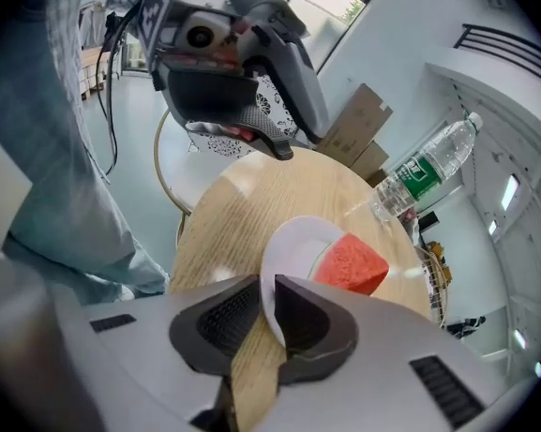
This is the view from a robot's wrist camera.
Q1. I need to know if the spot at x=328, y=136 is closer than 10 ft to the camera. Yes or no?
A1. yes

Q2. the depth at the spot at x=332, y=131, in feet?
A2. 5.8 ft

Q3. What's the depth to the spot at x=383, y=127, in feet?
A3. 5.9 ft

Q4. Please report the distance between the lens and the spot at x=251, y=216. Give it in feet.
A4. 0.5 ft

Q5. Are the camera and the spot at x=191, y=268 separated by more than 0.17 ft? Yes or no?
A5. yes

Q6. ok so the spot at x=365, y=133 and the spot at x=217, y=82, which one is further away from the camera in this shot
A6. the spot at x=365, y=133

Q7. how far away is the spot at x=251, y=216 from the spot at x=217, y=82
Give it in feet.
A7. 0.4 ft

